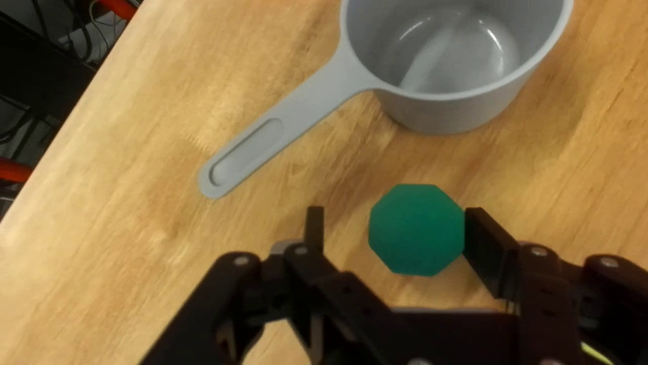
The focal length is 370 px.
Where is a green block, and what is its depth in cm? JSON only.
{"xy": [417, 216], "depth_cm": 14.3}
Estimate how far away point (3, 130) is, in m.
1.32
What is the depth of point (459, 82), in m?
0.20
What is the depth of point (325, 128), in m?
0.21
